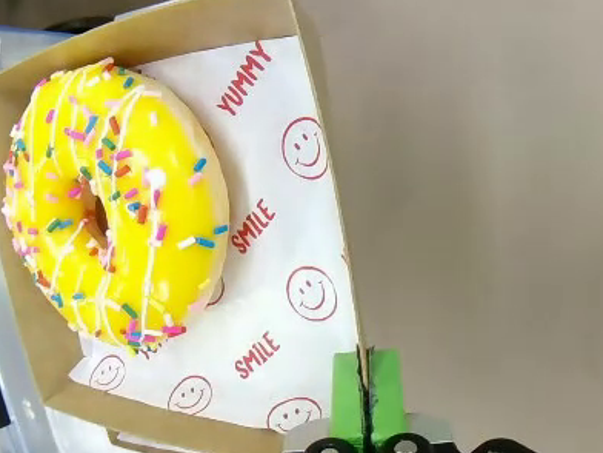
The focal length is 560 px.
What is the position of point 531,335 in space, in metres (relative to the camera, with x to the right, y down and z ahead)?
(0.166, 0.080, 0.377)

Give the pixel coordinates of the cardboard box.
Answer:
(169, 28)

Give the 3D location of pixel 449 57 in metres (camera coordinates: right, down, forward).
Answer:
(0.101, -0.116, 0.362)

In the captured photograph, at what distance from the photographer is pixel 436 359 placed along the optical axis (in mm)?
405

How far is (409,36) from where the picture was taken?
1.209 feet

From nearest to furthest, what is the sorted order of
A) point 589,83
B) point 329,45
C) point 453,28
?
point 589,83 < point 453,28 < point 329,45

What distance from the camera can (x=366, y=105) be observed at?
389 millimetres

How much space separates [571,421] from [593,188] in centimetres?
18.1

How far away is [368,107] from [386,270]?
0.393 ft

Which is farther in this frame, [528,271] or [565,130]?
[528,271]

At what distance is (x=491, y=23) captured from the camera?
34.7 centimetres

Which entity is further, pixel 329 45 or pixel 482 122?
pixel 329 45

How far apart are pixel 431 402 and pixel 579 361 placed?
0.390ft

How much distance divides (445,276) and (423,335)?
1.92 inches

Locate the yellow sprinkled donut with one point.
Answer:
[114,205]

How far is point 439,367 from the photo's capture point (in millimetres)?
405

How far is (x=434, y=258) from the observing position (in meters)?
0.392

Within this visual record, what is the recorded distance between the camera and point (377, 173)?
1.296 feet

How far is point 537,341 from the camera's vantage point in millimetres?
375
